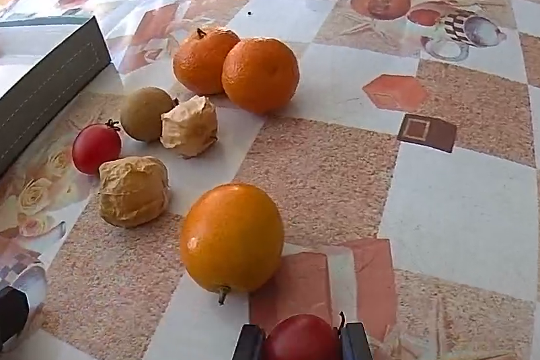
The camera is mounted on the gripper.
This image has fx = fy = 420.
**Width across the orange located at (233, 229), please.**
around 3.4 cm

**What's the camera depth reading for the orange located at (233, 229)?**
around 12.2 cm

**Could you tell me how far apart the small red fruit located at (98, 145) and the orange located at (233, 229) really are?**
around 9.3 cm

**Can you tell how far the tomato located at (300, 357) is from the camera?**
around 11.1 cm

